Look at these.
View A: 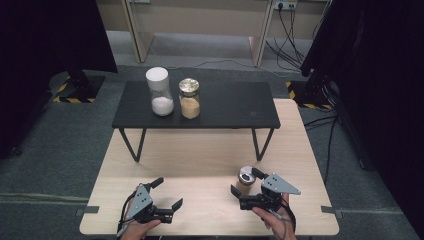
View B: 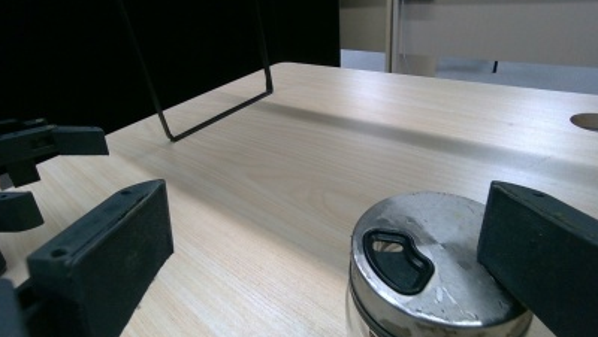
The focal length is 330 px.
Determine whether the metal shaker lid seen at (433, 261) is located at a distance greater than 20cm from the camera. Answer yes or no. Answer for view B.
No
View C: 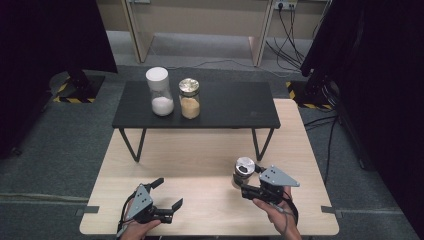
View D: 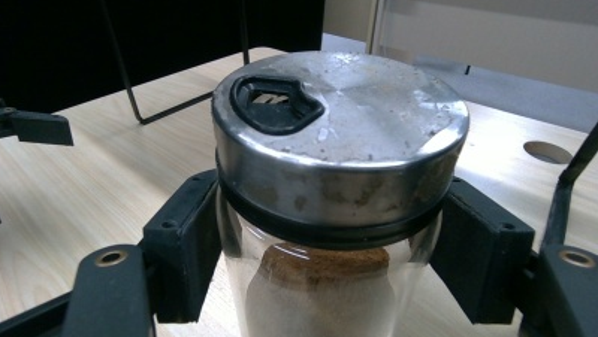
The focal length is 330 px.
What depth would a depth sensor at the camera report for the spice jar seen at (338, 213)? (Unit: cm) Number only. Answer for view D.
5.0
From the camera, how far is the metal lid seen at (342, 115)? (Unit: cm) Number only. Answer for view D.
5.4
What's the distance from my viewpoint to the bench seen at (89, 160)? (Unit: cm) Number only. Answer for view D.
36.0
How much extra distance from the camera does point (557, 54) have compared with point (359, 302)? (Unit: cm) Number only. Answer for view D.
121.4
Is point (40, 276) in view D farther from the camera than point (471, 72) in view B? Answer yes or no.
No
